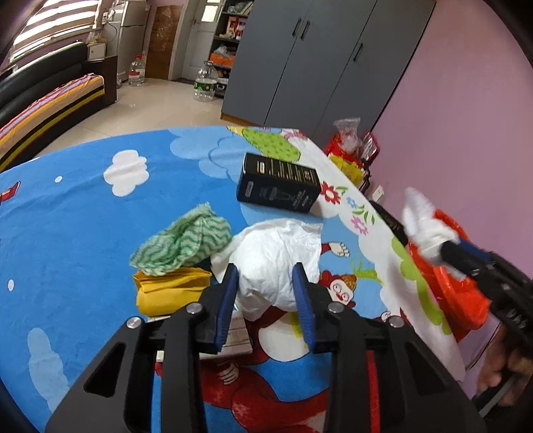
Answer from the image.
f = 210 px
<question>Does the black box at x=278, y=187 span less than 8 centimetres in width? (yes/no)</question>
<answer>Yes</answer>
<question>does moving the white labelled box at x=237, y=336 to the black box at x=278, y=187 mean bringing it closer to the camera or farther from the camera?</question>
<answer>farther</answer>
<question>Someone wants to drag the yellow packet at x=170, y=290 to the black box at x=278, y=187. Do they drag it right or left in the picture?</question>
<answer>right</answer>
<question>Moving the black box at x=278, y=187 so it sits at the big crumpled white tissue at x=280, y=256: farther from the camera, or closer to the camera?</question>
<answer>closer</answer>
<question>Which direction, right or left, would a robot push the black box at x=278, y=187 to get it to the green wavy cloth at x=183, y=243?</question>
<answer>left</answer>
<question>Given the green wavy cloth at x=183, y=243, is the big crumpled white tissue at x=280, y=256 left or right of it in the image?</question>
<answer>right</answer>
<question>Is the black box at x=278, y=187 supposed to come closer to the camera or go farther from the camera to get to the yellow packet at x=170, y=290?</question>
<answer>closer</answer>
